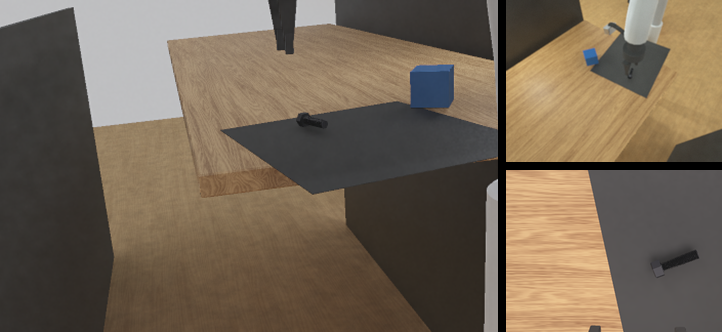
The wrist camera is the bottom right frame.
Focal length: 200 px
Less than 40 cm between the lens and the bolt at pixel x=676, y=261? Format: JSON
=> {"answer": true}
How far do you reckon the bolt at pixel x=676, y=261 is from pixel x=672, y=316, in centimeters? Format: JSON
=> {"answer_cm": 8.2}
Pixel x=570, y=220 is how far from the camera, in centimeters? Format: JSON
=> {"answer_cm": 24.1}
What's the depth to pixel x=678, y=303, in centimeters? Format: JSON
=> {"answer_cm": 25.4}
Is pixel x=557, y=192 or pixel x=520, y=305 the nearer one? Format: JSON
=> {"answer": "pixel x=557, y=192"}
